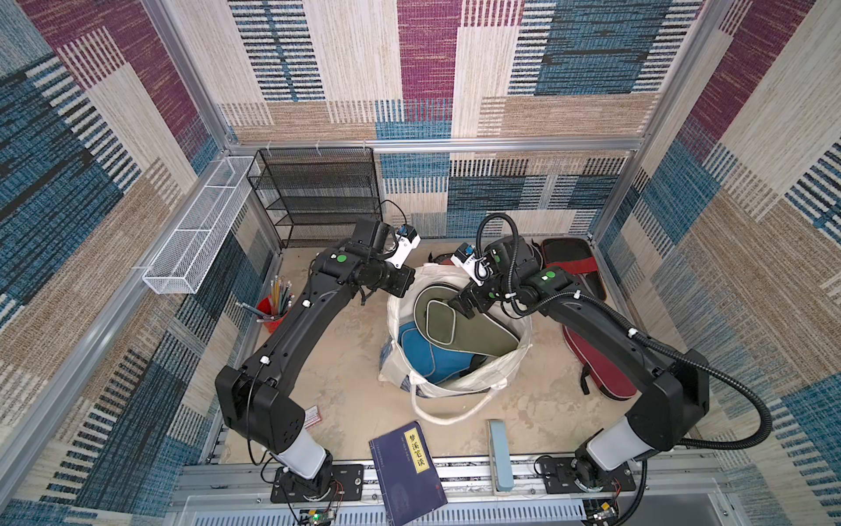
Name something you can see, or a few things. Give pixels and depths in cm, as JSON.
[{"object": "black wire mesh shelf", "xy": [296, 182], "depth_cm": 107.5}]
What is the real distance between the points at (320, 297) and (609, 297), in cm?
93.9
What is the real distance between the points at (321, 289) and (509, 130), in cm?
73.3
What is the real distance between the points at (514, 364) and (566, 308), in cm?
19.6
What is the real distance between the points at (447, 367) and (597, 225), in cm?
78.5
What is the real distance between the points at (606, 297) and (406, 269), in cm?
70.3
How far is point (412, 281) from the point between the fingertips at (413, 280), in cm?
1.2
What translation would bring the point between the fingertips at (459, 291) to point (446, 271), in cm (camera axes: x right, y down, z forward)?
-3.3, -4.8, 0.2
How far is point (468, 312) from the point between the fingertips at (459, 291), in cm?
10.5
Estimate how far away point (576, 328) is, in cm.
53.9
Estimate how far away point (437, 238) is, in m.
1.263
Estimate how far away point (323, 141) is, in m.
0.952
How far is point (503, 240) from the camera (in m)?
0.652
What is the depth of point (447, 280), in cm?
85.2
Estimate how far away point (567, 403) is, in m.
0.861
